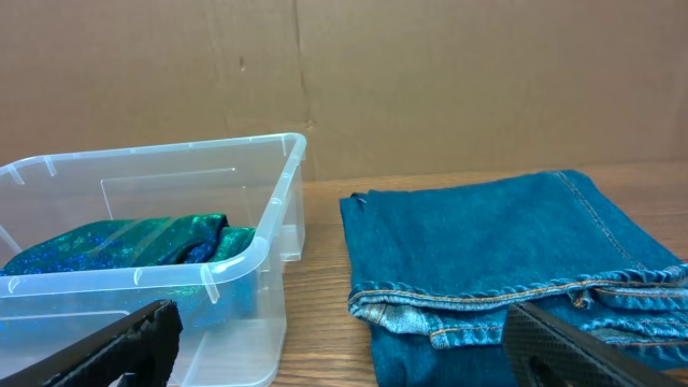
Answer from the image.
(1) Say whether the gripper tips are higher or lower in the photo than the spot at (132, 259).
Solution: lower
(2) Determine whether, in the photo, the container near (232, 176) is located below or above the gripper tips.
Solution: above
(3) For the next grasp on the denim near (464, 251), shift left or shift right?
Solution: right
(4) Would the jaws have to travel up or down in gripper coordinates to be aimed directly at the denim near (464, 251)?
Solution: down
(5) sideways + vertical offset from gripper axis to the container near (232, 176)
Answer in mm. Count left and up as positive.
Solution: [146, -103]
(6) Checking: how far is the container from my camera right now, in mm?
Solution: 464
